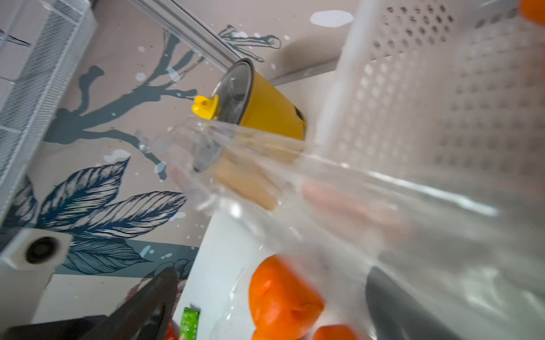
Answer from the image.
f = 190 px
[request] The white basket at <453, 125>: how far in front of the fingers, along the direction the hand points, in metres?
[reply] ~0.105 m
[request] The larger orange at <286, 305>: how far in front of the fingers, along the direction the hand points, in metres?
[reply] ~0.039 m
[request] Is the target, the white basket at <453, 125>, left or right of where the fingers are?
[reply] right
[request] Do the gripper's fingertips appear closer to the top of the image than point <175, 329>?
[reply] yes
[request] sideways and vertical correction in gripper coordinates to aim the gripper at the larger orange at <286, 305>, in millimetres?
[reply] right: 13 mm / down: 90 mm
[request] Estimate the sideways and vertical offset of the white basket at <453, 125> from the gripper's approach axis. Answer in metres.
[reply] right: 0.159 m / up: 0.044 m
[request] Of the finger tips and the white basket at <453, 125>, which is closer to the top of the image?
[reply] the white basket at <453, 125>
